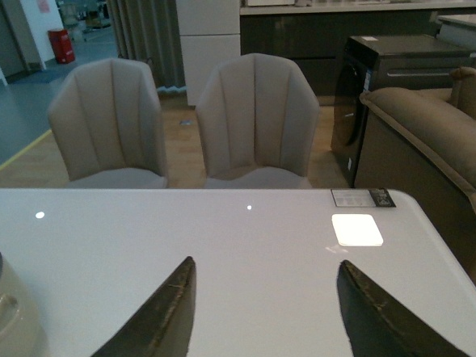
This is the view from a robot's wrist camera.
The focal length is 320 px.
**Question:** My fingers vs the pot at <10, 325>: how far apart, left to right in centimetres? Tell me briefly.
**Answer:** 27 centimetres left, more or less.

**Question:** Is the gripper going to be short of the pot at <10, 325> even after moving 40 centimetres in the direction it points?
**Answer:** no

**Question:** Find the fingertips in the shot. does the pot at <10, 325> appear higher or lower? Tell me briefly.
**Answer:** In the shot, the pot at <10, 325> appears lower than the fingertips.

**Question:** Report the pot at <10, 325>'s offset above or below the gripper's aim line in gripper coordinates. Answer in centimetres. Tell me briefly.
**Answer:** The gripper should go 24 centimetres down.

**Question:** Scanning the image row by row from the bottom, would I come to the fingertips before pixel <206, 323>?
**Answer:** No.

